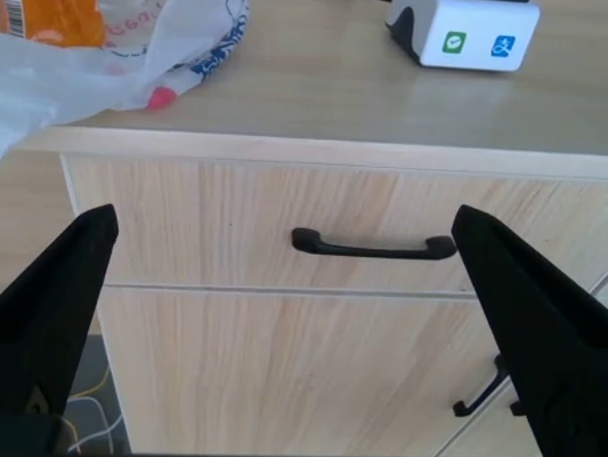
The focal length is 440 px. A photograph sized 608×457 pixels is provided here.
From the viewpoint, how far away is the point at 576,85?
422 mm

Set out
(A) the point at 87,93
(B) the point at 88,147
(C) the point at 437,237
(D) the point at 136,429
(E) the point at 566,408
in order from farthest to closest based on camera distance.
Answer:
(D) the point at 136,429
(C) the point at 437,237
(B) the point at 88,147
(A) the point at 87,93
(E) the point at 566,408

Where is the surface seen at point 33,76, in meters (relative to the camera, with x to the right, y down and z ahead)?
(-0.143, -0.081, 0.220)

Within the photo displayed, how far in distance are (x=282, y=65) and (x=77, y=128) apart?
17.8 centimetres

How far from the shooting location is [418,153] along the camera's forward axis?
298mm

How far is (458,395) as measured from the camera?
539mm

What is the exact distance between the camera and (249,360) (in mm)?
447

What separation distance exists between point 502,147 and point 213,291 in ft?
0.797

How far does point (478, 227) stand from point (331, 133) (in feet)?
0.574

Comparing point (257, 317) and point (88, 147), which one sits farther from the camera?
point (257, 317)

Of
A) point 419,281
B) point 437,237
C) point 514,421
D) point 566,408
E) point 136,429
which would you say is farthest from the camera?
point 514,421

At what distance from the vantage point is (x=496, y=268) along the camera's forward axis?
11.8 centimetres

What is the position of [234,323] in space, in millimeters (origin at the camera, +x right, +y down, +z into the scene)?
(-64, 88, 403)

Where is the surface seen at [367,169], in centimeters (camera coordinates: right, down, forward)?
(4.3, -3.9, 30.6)

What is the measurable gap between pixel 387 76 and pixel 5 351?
0.358 m

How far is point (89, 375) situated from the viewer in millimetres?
1047

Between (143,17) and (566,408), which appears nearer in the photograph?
(566,408)

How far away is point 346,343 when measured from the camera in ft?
1.447

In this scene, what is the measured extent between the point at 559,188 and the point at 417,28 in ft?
0.594

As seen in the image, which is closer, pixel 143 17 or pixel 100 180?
pixel 100 180

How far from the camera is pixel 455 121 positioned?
1.082ft

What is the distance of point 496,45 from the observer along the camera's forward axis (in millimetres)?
401

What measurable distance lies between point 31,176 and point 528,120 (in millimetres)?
818
